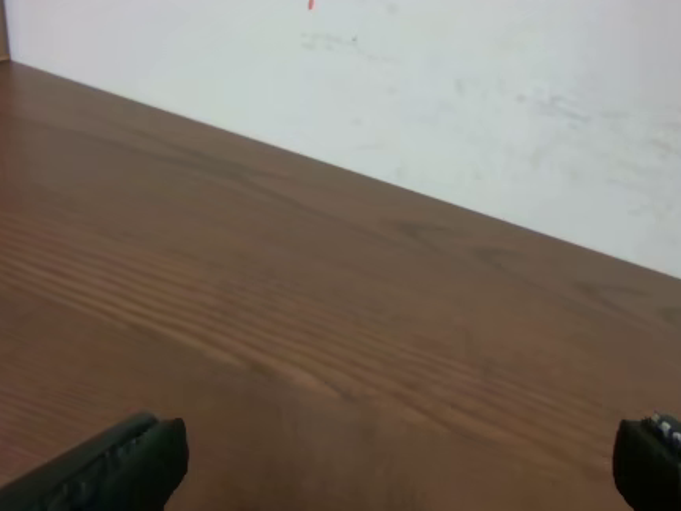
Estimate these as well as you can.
- How far does the spot at (319,488) lie from the point of view of this shot? Answer in centimetres. Round it.
- About 27 cm.
- More than 40 cm between the camera and the spot at (141,104)?
- Yes
- Estimate the distance between the camera and the spot at (287,68). Answer in centimetres. Round it.
- The camera is 59 cm from the spot at (287,68).
- Could you check which is nearer to the camera, the spot at (459,18) or the spot at (161,19)?
- The spot at (459,18).
- Which one's further back, the spot at (489,48) or the spot at (84,376)?
- The spot at (489,48) lies farther out.
- How far is it from the spot at (84,376) over to the spot at (319,488)? Answer in centimetres. Round it.
- About 15 cm apart.
